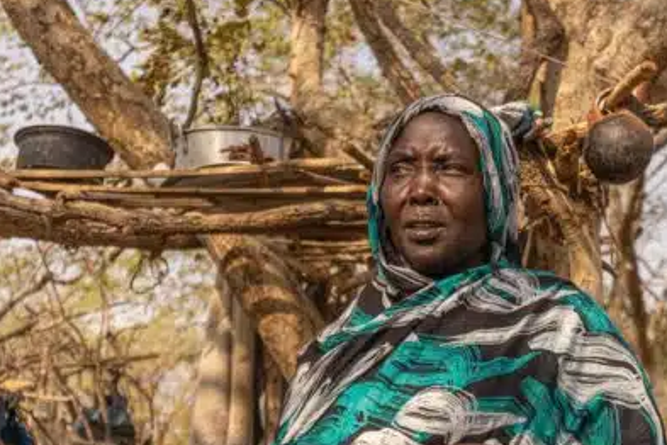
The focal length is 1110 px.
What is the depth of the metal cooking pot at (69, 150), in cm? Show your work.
Opposite edges: (15, 146), (111, 146)
Actual span ≈ 33.8 cm
Span in pixels = 111 - 15 = 96 px
Distance = focal length * actual span / span in pixels = 1110 * 33.8 / 96 = 390.8 cm
